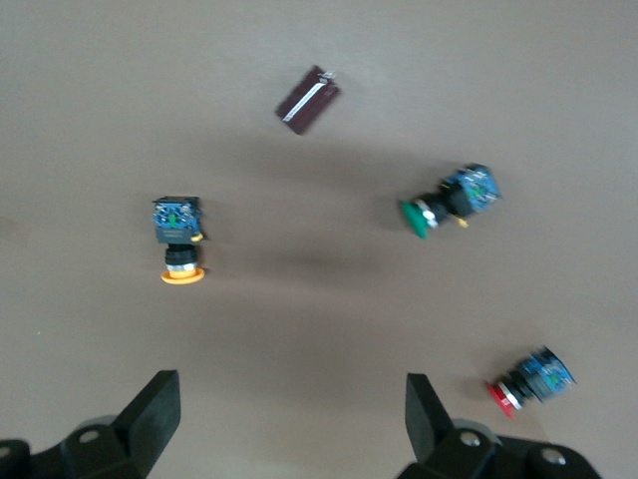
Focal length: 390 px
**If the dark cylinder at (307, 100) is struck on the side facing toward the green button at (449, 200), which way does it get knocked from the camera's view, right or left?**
Left.

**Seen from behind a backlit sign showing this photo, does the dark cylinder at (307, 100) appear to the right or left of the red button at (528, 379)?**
Right.

